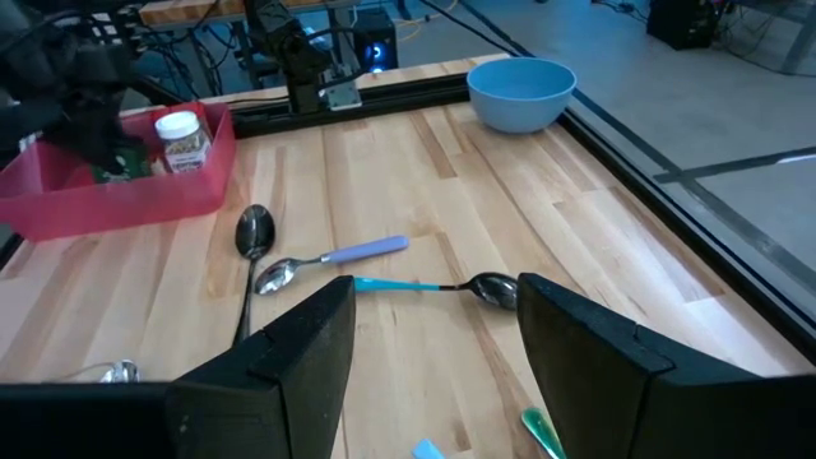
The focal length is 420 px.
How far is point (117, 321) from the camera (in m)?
0.40
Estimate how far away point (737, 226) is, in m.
1.64
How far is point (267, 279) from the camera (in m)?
0.41
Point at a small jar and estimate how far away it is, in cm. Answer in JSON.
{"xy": [182, 133], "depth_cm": 46.7}
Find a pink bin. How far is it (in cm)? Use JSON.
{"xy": [55, 204], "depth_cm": 46.4}
